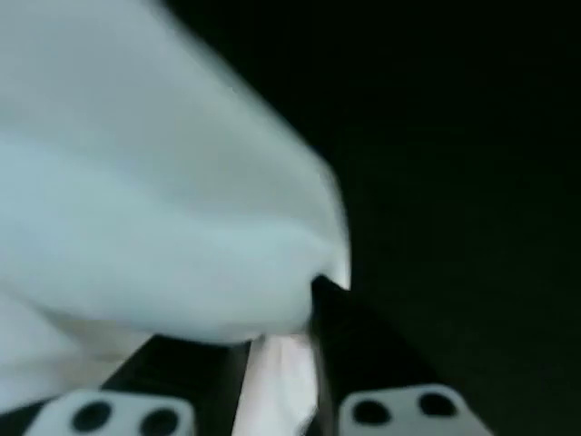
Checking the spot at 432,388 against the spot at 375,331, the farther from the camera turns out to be the spot at 375,331.
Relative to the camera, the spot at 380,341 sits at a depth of 101mm.
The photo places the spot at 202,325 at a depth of 112mm.
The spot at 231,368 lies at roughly 102mm from the camera.
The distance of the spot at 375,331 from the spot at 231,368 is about 38mm.
